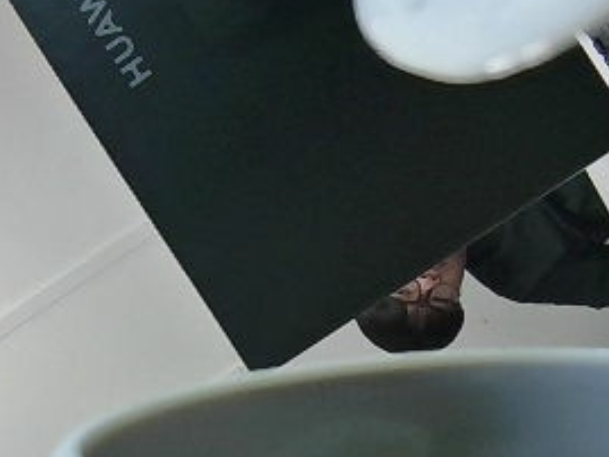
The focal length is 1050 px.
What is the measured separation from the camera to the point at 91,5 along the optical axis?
2.540 ft

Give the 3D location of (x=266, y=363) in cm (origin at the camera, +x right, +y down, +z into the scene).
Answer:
(-2.7, 9.3, 72.2)

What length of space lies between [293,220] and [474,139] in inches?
5.43

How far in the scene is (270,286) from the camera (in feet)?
2.391

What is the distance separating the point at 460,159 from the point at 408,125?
4.3 centimetres

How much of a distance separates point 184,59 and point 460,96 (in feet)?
0.642

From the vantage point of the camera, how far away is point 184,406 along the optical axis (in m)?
0.141

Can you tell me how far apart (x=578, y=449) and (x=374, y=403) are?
0.105 ft

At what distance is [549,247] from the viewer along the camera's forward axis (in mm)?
1717

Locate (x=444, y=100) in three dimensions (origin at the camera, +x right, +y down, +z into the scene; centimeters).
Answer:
(9.8, -8.9, 73.6)

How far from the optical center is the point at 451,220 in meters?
0.722

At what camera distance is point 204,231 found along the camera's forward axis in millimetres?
740

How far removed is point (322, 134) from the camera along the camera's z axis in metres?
0.741

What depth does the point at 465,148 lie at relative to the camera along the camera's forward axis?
72.9cm

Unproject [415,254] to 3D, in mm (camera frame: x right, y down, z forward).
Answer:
(77, 18, 720)

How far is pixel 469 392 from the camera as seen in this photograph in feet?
0.499
